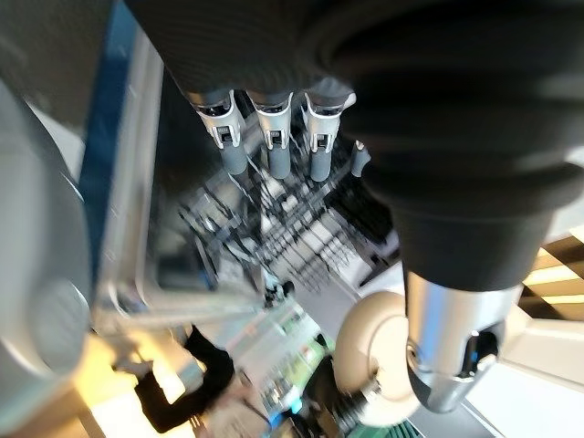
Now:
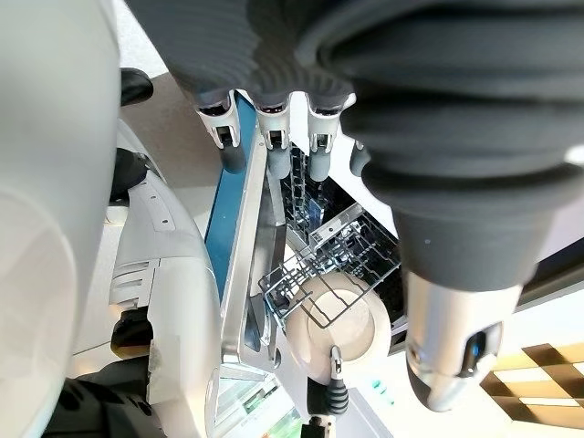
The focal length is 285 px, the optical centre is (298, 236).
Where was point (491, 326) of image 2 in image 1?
on the gripper
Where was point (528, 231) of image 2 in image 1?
on the gripper
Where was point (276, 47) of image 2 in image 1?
on the gripper
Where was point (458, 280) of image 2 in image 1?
on the gripper
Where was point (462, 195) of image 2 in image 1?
on the gripper
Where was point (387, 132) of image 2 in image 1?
on the gripper
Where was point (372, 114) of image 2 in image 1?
on the gripper
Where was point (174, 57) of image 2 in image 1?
on the gripper
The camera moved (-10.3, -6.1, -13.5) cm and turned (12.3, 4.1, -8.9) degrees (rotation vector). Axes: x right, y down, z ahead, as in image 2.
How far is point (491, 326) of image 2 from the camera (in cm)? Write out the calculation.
Same point in image 1: it moves with the camera, so can't triangulate
Depth by eye ≈ 9.5 cm
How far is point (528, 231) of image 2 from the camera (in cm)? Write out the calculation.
Same point in image 1: it moves with the camera, so can't triangulate
Depth by eye ≈ 7.0 cm
